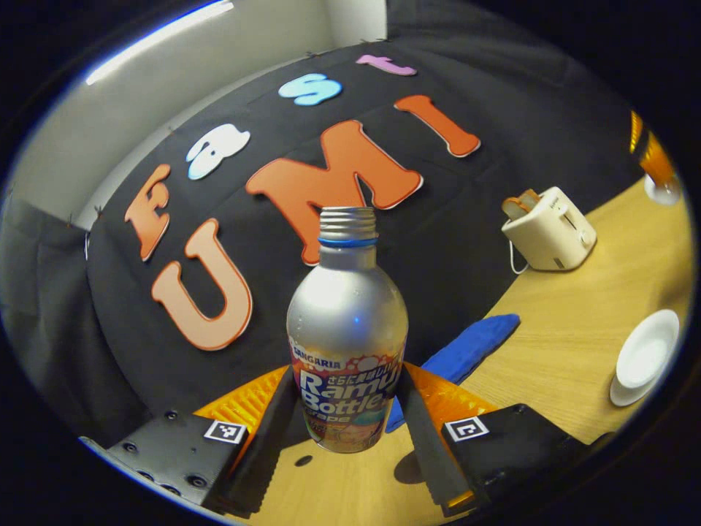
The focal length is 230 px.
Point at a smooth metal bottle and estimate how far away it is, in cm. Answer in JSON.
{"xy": [348, 316], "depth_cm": 8.8}
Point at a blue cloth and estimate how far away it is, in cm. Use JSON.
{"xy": [455, 360], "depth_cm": 34.9}
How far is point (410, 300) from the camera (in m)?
0.450
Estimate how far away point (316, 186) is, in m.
0.462
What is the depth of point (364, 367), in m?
0.089
